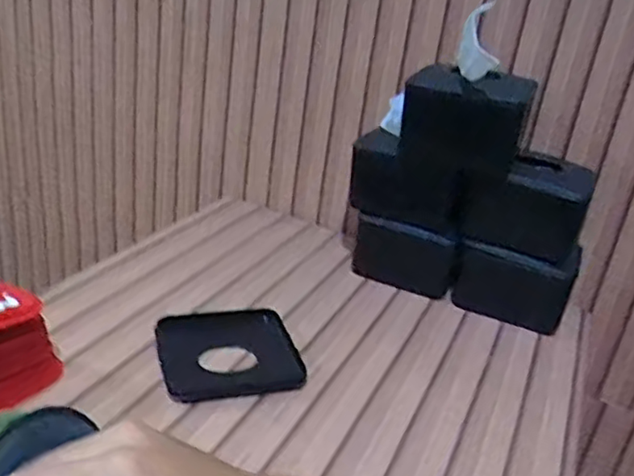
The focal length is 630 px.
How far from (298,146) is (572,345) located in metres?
0.445

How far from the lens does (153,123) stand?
39.20 inches

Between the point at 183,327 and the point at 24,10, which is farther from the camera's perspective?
the point at 24,10

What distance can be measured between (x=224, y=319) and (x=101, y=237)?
567 mm

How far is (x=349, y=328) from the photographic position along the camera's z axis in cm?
68.2

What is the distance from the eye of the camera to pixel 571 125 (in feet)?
2.869

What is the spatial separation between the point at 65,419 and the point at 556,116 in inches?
29.25

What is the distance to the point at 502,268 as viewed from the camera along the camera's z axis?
2.293 ft

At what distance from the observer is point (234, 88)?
917 mm

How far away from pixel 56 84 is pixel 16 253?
1.216 feet

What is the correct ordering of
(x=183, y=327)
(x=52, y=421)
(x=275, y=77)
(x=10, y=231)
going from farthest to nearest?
(x=10, y=231) → (x=275, y=77) → (x=183, y=327) → (x=52, y=421)

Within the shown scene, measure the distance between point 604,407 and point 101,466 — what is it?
2.409 ft

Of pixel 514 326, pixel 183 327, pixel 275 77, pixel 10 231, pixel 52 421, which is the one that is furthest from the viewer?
pixel 10 231

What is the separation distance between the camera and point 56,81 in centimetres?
105.4

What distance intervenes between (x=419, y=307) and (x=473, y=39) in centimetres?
31.9

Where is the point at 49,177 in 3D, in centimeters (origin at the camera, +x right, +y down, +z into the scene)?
(-48.8, -11.0, 114.0)

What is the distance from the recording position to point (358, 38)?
0.811 m

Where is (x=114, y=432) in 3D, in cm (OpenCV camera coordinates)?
(-9.5, 9.1, 29.6)

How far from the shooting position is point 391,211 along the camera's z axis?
742mm

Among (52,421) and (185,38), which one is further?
(185,38)

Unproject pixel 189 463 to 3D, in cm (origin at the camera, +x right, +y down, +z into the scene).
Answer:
(-6.1, 10.8, 30.3)

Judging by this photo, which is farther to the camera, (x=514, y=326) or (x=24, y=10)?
(x=24, y=10)

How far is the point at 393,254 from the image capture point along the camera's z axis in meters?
0.754
